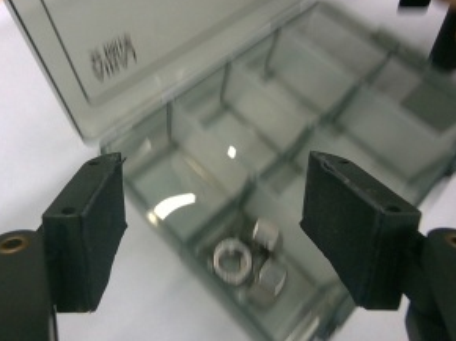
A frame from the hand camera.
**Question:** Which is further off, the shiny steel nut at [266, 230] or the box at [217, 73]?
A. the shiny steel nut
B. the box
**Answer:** B.

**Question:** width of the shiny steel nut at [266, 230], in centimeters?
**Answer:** 1.4 centimeters.

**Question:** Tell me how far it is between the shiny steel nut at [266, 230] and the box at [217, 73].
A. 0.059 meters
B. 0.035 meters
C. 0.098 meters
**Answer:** C.

